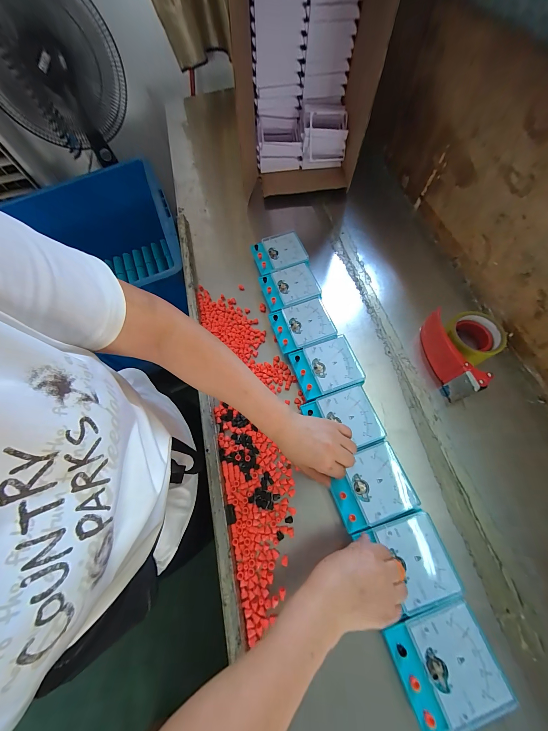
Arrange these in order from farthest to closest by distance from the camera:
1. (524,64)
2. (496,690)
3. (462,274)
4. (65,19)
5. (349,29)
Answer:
(65,19), (349,29), (462,274), (524,64), (496,690)

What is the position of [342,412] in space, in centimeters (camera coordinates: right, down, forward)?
(11.7, 8.0, 43.5)

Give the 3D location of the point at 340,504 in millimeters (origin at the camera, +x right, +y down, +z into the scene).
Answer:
(100, 207, 380)

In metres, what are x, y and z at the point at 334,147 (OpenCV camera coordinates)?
(0.168, -0.601, 0.702)

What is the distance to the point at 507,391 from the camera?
0.48 m

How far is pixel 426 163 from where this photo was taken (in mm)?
582

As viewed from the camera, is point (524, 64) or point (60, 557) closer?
point (60, 557)

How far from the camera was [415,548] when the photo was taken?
0.35 m

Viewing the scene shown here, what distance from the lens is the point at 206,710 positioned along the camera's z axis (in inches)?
8.51

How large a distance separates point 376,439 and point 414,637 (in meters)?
0.24

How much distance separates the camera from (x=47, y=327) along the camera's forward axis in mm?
200

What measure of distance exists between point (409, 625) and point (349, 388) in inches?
12.43

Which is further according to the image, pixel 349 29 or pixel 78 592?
pixel 349 29

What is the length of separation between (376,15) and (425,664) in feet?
3.40

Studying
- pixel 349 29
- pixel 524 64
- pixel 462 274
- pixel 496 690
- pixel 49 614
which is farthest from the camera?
pixel 349 29

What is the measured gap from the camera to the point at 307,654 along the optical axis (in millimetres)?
241

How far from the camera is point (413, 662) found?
1.017ft

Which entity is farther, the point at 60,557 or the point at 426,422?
the point at 426,422

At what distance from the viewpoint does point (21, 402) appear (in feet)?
0.55

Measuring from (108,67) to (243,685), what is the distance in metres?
1.51

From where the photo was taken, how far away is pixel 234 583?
36.7 cm

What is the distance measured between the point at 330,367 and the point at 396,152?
0.69m

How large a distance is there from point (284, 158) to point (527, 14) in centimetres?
52.4
